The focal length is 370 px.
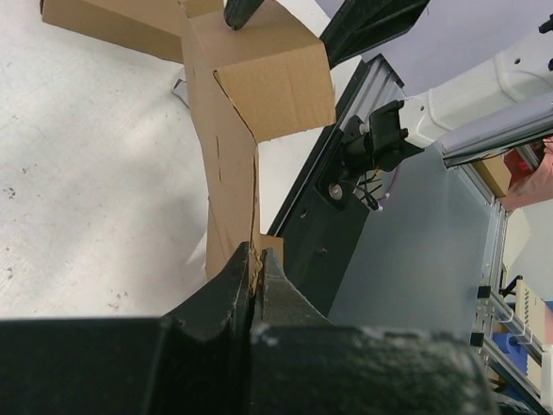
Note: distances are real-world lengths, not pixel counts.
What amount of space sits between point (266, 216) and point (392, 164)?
227 mm

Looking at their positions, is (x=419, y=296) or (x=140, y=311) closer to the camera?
(x=140, y=311)

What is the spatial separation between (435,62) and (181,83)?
561mm

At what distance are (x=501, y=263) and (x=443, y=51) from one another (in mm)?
524

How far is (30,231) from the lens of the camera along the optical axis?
361 mm

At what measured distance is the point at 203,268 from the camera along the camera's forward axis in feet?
1.51

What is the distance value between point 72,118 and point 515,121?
816 millimetres

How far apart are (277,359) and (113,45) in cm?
52.2

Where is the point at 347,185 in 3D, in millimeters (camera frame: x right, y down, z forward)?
(122, -37, 643)

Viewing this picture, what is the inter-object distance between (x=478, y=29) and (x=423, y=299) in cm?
52.1

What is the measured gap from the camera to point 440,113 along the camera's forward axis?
513 millimetres

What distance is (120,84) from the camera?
1.486ft

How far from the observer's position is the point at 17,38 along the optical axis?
0.40m

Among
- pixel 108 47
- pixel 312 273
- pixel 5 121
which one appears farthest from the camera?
pixel 312 273

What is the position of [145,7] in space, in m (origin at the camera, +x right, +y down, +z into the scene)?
(-0.156, -0.239, 0.438)

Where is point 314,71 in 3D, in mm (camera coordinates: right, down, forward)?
(19, -68, 187)

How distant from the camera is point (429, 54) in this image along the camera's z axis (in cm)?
77.1

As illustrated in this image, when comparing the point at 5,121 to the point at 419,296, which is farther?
the point at 419,296

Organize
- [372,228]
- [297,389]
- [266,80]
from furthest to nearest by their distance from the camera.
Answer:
[372,228] → [266,80] → [297,389]

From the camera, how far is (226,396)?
6.2cm

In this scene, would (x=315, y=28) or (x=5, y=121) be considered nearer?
(x=5, y=121)

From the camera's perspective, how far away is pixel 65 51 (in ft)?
1.39

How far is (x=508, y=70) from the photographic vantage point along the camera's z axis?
432 mm
